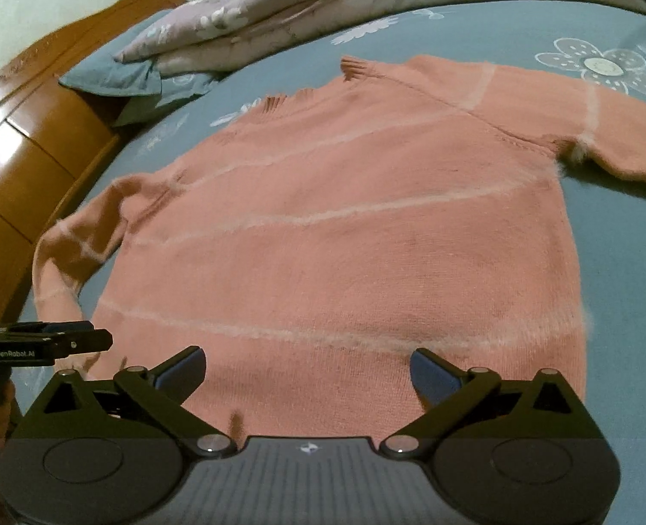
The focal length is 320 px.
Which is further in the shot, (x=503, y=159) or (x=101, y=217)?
(x=101, y=217)

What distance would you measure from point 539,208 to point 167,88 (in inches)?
39.18

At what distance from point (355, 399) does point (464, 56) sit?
0.38 metres

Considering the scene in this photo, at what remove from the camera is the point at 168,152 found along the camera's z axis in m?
0.56

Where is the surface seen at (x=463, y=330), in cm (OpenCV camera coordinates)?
(6.5, 3.1, 13.5)

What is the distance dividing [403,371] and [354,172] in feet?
0.48

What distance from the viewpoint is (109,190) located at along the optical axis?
0.38 meters

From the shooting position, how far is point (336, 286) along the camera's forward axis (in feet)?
0.60

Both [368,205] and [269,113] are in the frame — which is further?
[269,113]

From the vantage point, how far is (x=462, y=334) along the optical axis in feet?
0.44

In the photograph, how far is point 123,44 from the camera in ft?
2.53

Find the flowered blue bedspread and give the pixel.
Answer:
[620,248]

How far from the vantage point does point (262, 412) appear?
15.8 cm

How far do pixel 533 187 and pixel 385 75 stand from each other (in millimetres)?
216

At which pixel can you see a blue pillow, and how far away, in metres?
(118, 76), 0.733 metres

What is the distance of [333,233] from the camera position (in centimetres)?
20.5

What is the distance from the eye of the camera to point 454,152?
19.1 centimetres

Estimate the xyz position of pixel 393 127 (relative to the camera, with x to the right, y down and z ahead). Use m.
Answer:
(0.057, -0.108, 0.235)

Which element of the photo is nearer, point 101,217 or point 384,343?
point 384,343
